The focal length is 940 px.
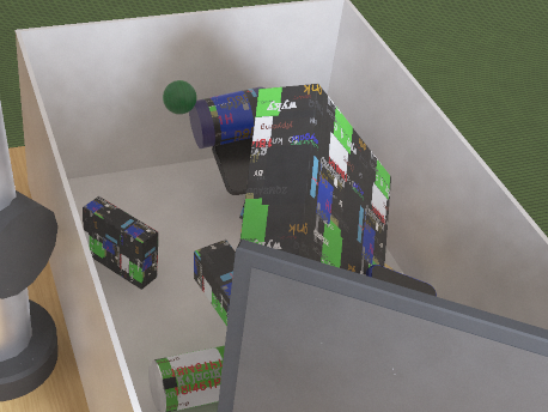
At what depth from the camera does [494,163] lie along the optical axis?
288.8 cm

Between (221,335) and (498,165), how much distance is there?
6.665 ft

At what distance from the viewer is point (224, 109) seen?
109.0 cm

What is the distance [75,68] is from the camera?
42.26 inches

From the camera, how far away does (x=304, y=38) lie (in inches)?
45.86

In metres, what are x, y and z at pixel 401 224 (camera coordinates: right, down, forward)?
(0.147, 0.022, 1.096)

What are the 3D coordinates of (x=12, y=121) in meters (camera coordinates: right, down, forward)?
(-0.789, -0.255, 2.791)

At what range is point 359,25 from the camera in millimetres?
1120

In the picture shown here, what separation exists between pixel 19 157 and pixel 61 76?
0.576 ft

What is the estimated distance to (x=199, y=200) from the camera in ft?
3.835

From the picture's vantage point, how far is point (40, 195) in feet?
3.422

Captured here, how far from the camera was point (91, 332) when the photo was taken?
2.642ft

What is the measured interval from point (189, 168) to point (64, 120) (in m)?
0.183

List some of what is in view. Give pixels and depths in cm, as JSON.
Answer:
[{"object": "bottle", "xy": [224, 117], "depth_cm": 108.8}, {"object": "box", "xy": [121, 242], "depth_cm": 101.8}, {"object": "ball", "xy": [180, 97], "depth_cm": 106.2}]
